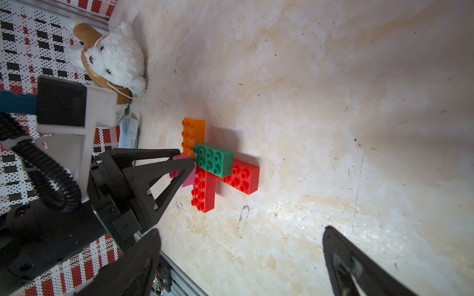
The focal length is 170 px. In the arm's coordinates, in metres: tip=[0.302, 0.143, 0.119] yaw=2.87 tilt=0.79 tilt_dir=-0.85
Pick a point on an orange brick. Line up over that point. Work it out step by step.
Orange brick: pixel (193, 133)
Going straight down, the gripper lands at: (306, 190)
Error right in the picture ≈ -0.154 m
Error up in the picture ≈ 0.058 m
Picture right, in the arm's axes = (cos(yaw), sin(yaw)) = (cos(2.87), sin(2.87)) = (-0.963, 0.268)
Picture up, in the arm's axes = (-sin(yaw), cos(yaw)) = (-0.268, -0.963)
Move = error right × picture right + error up × picture up = -0.154 × (-0.963, 0.268) + 0.058 × (-0.268, -0.963) = (0.133, -0.097) m
Goal = tip + move = (0.302, 0.143) + (0.133, -0.097) = (0.435, 0.046) m
Length of the move = √(0.133² + (-0.097)²) = 0.165 m
Lined up already (within 0.02 m)? 0.165 ≥ 0.02, so no
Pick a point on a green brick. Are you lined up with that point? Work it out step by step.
Green brick: pixel (213, 157)
Going straight down, the gripper lands at: (306, 190)
Error right in the picture ≈ -0.108 m
Error up in the picture ≈ 0.027 m
Picture right, in the arm's axes = (cos(yaw), sin(yaw)) = (cos(2.87), sin(2.87)) = (-0.963, 0.268)
Picture up, in the arm's axes = (-sin(yaw), cos(yaw)) = (-0.268, -0.963)
Move = error right × picture right + error up × picture up = -0.108 × (-0.963, 0.268) + 0.027 × (-0.268, -0.963) = (0.097, -0.055) m
Goal = tip + move = (0.302, 0.143) + (0.097, -0.055) = (0.399, 0.088) m
Length of the move = √(0.097² + (-0.055)²) = 0.112 m
Lined up (within 0.02 m)? 0.112 ≥ 0.02, so no
